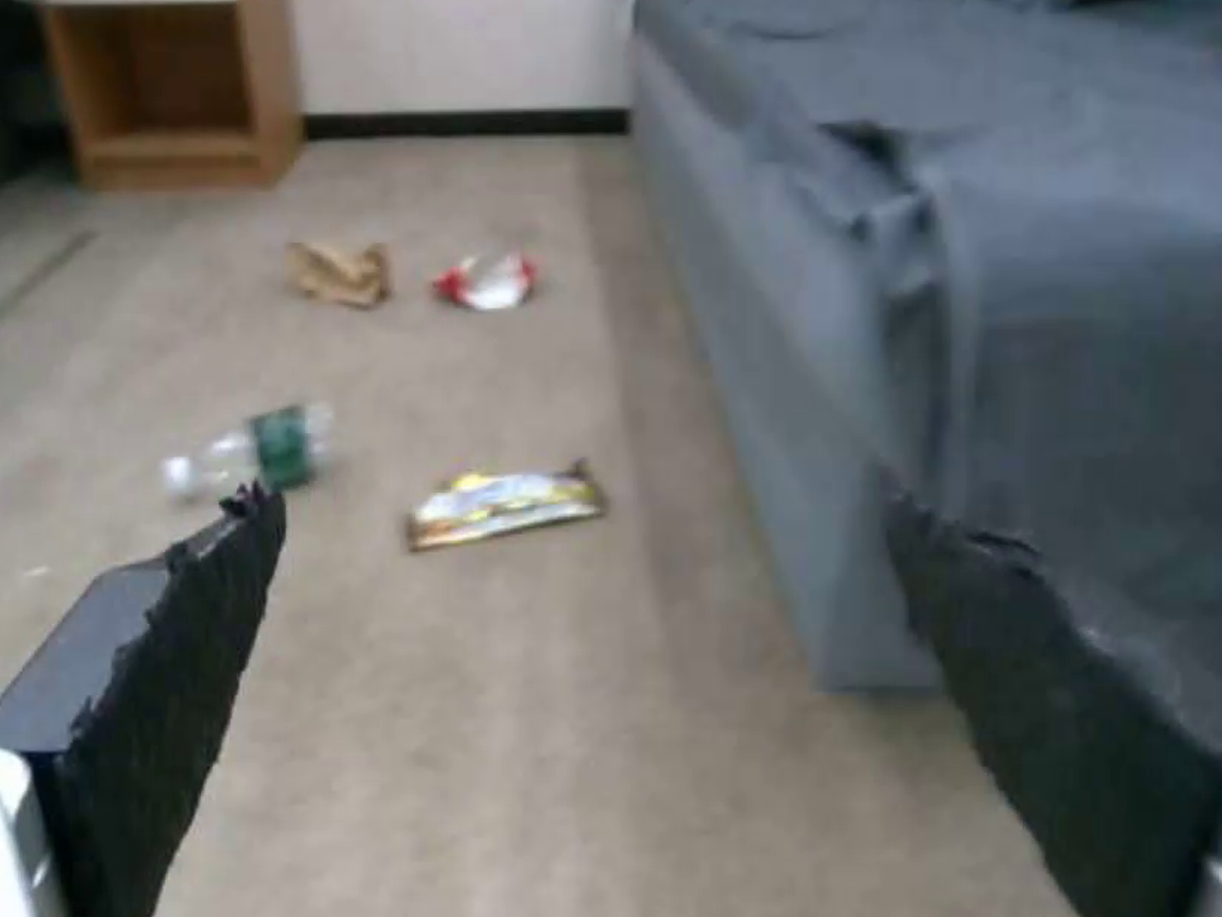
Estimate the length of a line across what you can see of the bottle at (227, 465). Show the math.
True size ≈ 17.4 cm
Endpoints: (166, 485), (328, 435)
Size in the image = √((328 − 166)² + (485 − 435)²) = 170 px
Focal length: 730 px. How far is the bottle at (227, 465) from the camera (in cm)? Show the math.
Distance = focal length × true size ÷ size in the image = 730 × 17.4 ÷ 170 = 74.7 cm
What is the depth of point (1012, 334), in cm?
40.2
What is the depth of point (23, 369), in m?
1.02
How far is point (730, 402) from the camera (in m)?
0.83
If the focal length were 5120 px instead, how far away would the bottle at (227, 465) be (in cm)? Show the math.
Distance = focal length × true size ÷ size in the image = 5120 × 17.4 ÷ 170 = 524.0 cm
